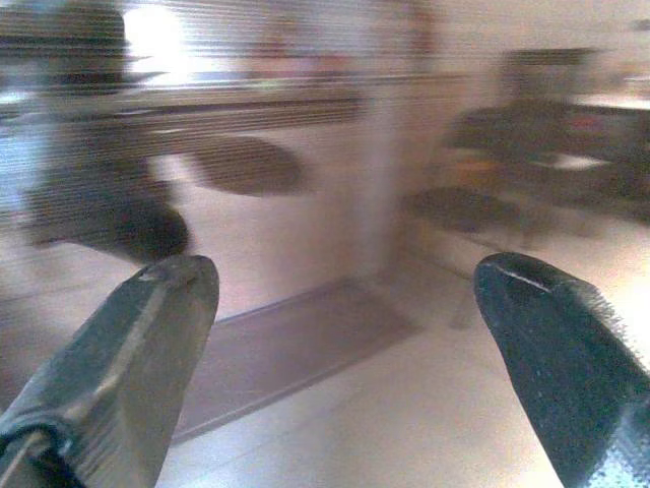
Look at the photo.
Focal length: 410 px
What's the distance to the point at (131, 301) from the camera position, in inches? 2.7
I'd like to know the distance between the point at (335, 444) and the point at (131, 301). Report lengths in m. 0.863
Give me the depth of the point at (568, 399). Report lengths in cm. 6.7
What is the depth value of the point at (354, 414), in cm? 84.1
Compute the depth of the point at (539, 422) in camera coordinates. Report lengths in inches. 3.1
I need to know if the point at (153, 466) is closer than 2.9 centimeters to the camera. no
